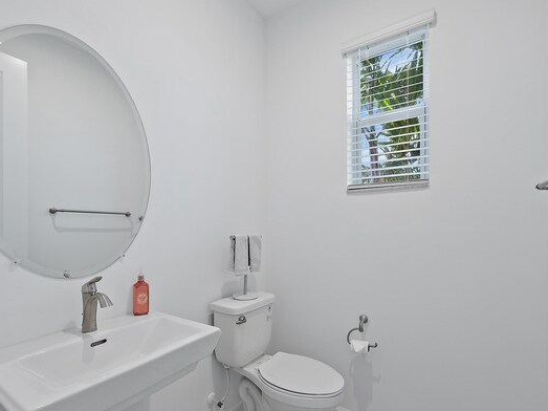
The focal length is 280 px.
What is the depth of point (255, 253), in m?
1.756
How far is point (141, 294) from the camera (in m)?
1.255
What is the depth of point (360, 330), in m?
1.700
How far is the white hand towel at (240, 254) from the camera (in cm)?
169.7
